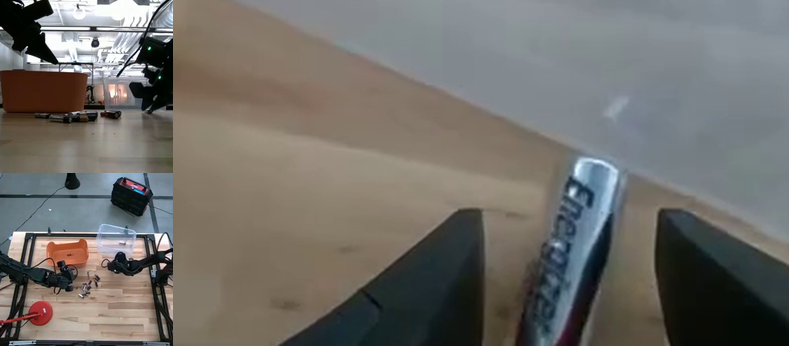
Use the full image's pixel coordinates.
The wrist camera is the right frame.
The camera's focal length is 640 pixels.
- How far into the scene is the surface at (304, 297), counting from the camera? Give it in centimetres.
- Roughly 12.0 centimetres.
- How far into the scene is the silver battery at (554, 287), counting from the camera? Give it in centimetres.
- Roughly 10.8 centimetres.
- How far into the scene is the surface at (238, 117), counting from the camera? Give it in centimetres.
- Roughly 13.6 centimetres.
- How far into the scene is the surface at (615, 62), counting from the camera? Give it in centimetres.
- Roughly 13.0 centimetres.
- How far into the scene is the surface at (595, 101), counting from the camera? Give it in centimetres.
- Roughly 12.7 centimetres.
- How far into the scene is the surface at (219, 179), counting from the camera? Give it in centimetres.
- Roughly 13.1 centimetres.
